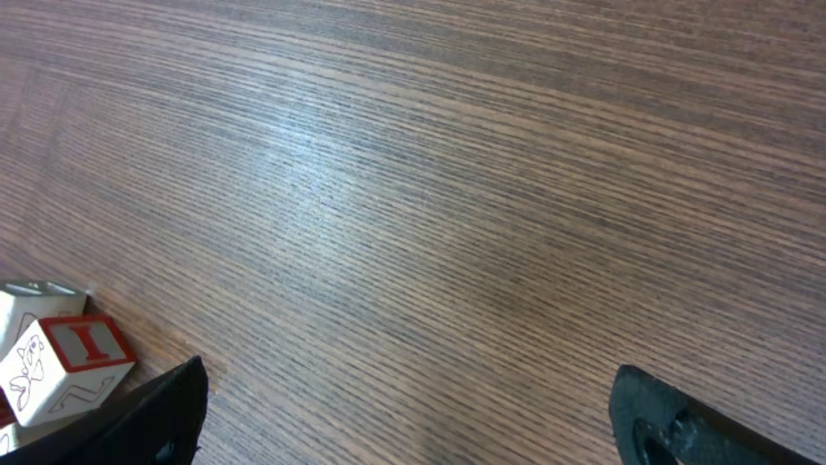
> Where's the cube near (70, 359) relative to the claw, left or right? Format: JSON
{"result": "left"}
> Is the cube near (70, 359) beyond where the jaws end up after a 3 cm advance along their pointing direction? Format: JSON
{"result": true}
